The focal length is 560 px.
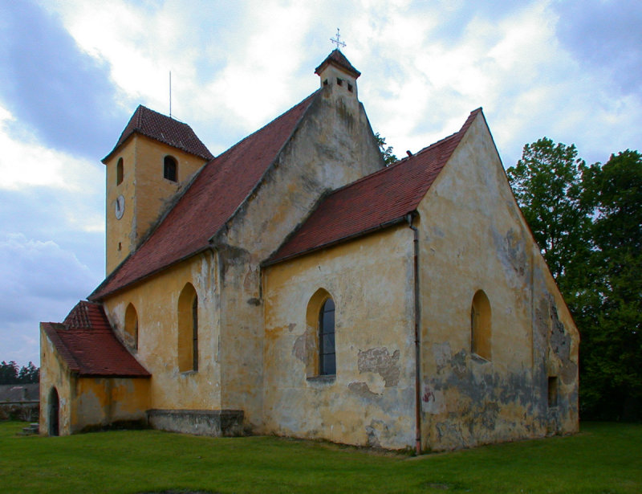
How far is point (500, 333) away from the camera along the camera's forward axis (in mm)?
14922

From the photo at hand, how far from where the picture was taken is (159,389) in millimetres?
18078

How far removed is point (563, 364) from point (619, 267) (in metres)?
10.4

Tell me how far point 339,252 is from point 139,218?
12.7 m

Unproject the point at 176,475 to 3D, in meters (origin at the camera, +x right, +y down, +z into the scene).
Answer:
(-2.47, 3.91, 9.59)

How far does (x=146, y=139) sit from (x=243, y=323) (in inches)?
493

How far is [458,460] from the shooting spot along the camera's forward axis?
10.8m

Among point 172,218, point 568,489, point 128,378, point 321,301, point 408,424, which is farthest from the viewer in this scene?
point 172,218

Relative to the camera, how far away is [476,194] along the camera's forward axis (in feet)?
49.1

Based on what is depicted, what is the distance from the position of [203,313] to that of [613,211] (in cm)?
2056

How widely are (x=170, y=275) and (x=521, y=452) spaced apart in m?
11.3

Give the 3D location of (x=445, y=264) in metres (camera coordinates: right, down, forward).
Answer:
(2.96, 0.42, 13.30)

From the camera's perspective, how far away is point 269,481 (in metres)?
8.91

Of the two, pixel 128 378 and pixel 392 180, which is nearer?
pixel 392 180

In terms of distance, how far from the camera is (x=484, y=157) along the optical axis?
15578mm

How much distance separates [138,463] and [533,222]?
2317 centimetres

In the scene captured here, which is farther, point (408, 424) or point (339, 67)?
point (339, 67)

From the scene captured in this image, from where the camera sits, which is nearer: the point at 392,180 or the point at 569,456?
the point at 569,456

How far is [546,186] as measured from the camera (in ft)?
93.6

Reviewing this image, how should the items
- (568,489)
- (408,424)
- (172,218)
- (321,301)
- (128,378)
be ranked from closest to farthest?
(568,489), (408,424), (321,301), (128,378), (172,218)

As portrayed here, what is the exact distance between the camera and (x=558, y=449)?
1330cm

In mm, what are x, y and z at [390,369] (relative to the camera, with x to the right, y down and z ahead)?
(1523, 2694, 12289)

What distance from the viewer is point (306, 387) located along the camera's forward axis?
14.6 meters
